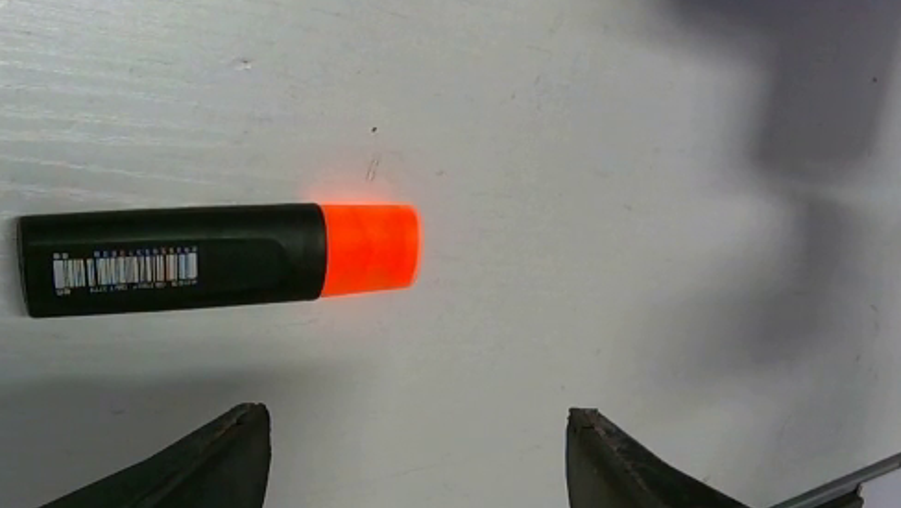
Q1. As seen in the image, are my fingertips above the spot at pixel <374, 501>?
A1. yes

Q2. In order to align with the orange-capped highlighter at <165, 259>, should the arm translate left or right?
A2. left

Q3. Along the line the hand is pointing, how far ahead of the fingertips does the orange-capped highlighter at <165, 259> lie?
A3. 4.5 cm

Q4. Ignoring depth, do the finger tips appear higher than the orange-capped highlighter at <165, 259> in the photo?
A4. no

